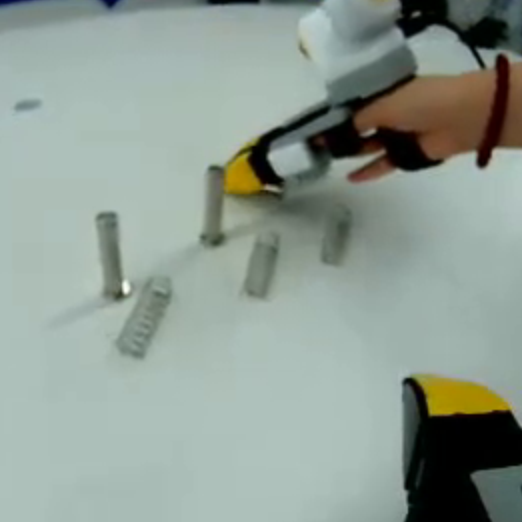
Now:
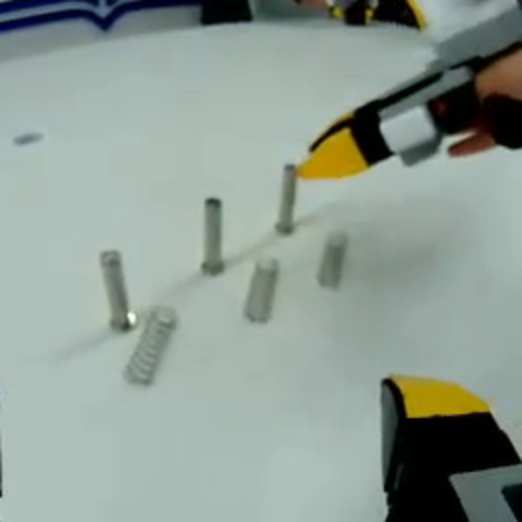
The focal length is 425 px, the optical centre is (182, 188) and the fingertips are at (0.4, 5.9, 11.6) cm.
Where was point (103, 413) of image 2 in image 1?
[94, 384]
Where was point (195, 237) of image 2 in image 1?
[195, 205]
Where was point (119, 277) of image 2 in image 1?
[114, 243]
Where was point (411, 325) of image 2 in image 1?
[413, 309]
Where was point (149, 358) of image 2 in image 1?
[143, 329]
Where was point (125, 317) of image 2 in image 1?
[118, 285]
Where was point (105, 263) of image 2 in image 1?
[100, 226]
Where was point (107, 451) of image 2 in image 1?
[95, 426]
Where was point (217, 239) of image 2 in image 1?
[217, 209]
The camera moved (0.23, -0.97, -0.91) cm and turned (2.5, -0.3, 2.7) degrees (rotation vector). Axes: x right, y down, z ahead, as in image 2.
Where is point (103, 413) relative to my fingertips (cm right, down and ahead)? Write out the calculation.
In image 1: (94, 384)
Lens distortion: too large to triangulate
Estimated depth ≈ 20.5 cm
Right of the camera ≈ -4.3 cm
Down from the camera ≈ 12.2 cm
From the fingertips = (right, down, depth) - fingertips = (-4.3, 12.2, 20.5) - (0.4, 5.9, 11.6) = (-4.7, 6.3, 8.9) cm
Would the fingertips close on that exact spot? no
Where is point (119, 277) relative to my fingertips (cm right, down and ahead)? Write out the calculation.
In image 1: (114, 243)
Lens distortion: too large to triangulate
Estimated depth ≈ 23.8 cm
Right of the camera = (x - centre x) · depth / focal length = (119 - 182) · 23.8 / 425 = -3.5 cm
Down from the camera = (y - centre y) · depth / focal length = (277 - 188) · 23.8 / 425 = 5.0 cm
From the fingertips = (right, down, depth) - fingertips = (-3.5, 5.0, 23.8) - (0.4, 5.9, 11.6) = (-3.9, -0.9, 12.2) cm
Would the fingertips close on that exact spot? no
